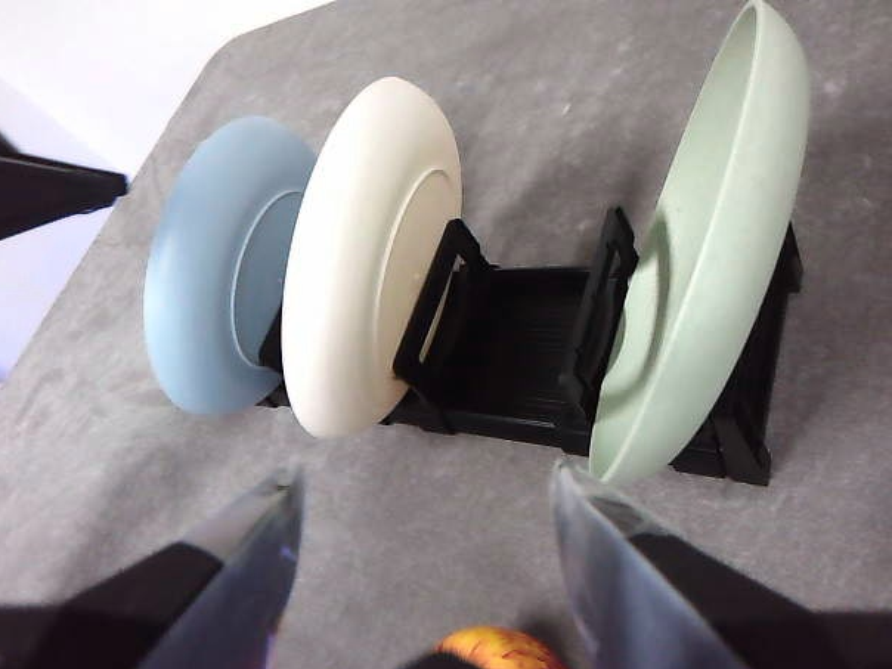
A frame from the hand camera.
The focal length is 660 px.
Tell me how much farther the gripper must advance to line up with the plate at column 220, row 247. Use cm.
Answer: 24.7cm.
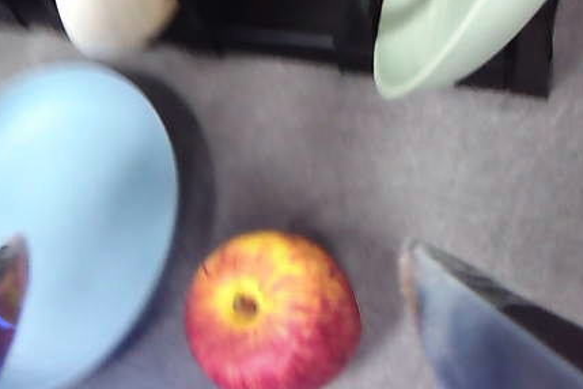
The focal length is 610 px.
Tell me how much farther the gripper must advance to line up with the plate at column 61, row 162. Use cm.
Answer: 25.3cm.
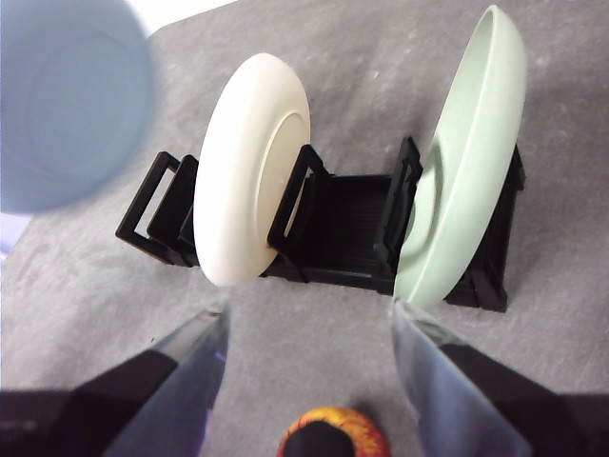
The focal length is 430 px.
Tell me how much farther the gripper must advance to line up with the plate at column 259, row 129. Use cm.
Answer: 18.4cm.
